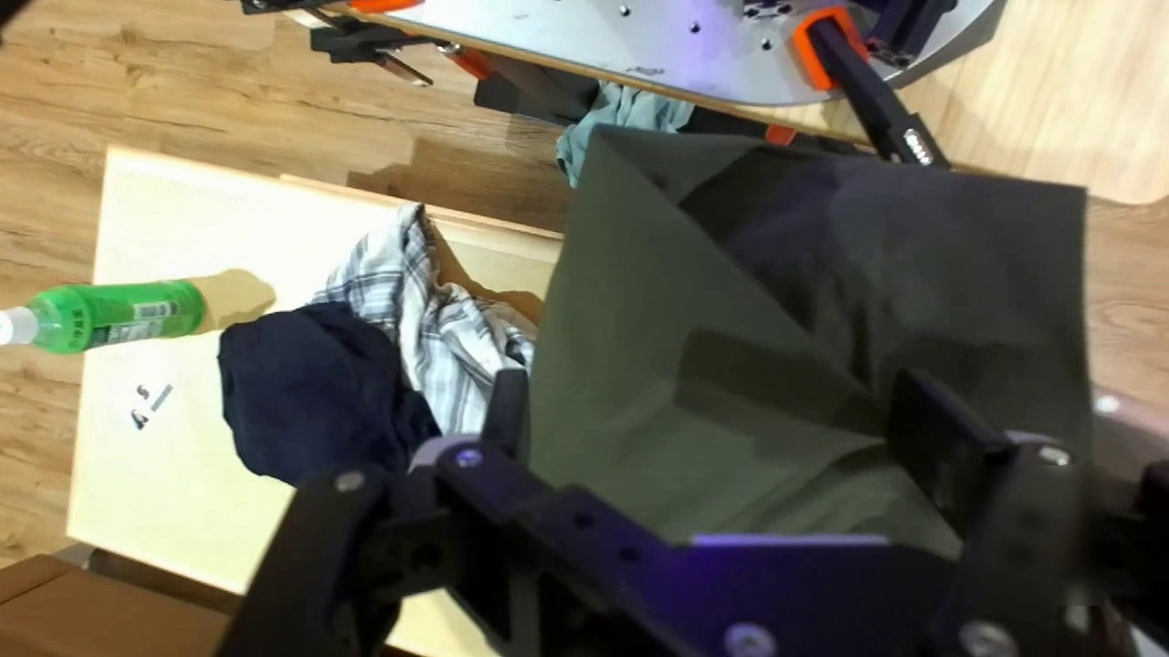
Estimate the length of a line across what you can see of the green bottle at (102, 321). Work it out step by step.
Physical span ≈ 5.7 cm
Endpoints: (99, 285), (104, 344)
Apparent span = √((104 − 99)² + (344 − 285)²) = 59 px
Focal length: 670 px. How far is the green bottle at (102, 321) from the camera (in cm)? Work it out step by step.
Depth = focal length × physical span / apparent span = 670 × 5.7 / 59 = 64.7 cm
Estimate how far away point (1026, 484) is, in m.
0.104
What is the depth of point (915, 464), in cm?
14.8
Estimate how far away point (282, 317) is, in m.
0.699
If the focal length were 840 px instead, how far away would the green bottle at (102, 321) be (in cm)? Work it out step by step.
Depth = focal length × physical span / apparent span = 840 × 5.7 / 59 = 81.2 cm
